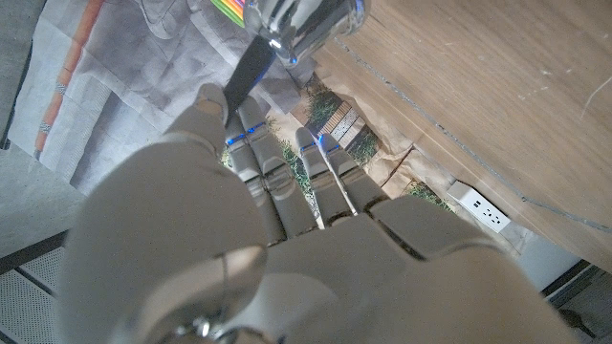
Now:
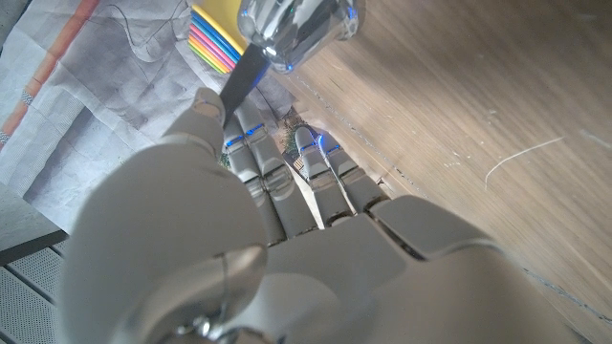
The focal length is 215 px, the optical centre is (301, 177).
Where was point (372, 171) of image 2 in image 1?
[403, 137]
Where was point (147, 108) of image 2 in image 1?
[169, 88]
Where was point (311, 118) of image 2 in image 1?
[335, 83]
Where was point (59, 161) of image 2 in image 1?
[96, 147]
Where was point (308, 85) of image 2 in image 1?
[336, 37]
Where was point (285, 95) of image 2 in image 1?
[306, 61]
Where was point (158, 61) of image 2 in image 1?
[175, 37]
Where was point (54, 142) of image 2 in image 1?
[89, 129]
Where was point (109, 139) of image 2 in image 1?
[137, 123]
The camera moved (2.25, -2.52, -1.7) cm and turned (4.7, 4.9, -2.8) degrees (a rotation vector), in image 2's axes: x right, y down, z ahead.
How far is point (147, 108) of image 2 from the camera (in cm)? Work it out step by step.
Same point in image 1: (169, 88)
Lens distortion: small, but non-square pixels can throw off triangulation
Estimated depth ~ 66.8 cm
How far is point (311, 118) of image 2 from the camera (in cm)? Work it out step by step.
Same point in image 1: (335, 83)
Lens distortion: small, but non-square pixels can throw off triangulation
Estimated depth ~ 63.8 cm
